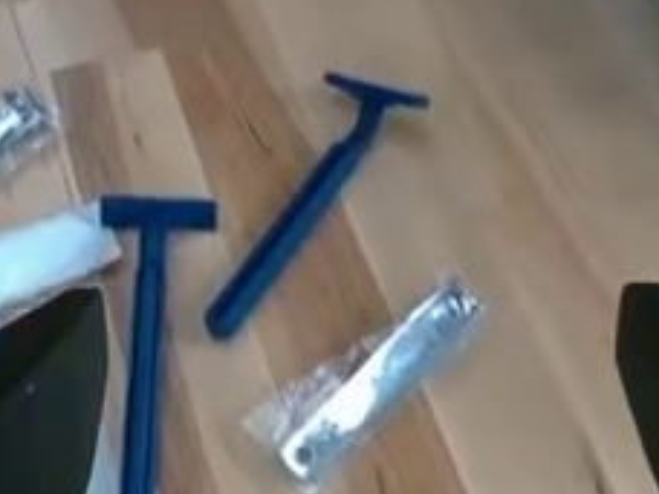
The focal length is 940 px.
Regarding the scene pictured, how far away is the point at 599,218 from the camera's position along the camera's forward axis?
0.344 meters

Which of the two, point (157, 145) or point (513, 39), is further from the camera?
point (513, 39)

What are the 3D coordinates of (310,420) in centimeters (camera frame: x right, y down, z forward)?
(-0.6, 5.2, 29.2)

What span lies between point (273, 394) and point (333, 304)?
37mm

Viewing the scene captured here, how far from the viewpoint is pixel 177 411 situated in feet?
0.969

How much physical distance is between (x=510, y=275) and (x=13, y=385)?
10.47 inches

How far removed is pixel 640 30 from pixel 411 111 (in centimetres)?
10.9

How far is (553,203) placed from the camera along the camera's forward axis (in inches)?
13.59

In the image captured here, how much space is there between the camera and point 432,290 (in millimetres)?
323

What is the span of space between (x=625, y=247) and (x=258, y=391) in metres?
0.140

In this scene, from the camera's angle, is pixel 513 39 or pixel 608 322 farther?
pixel 513 39

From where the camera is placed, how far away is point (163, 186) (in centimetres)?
33.4

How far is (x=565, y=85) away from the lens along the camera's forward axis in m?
0.372

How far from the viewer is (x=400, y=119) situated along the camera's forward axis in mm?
357

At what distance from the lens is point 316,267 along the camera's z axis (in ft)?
1.063

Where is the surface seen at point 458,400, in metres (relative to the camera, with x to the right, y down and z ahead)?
(0.041, 0.048, 0.307)

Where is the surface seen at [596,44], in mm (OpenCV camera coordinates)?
(109, -83, 383)

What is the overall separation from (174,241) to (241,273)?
0.028m

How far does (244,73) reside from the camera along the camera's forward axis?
360 mm

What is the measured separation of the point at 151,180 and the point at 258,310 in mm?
63
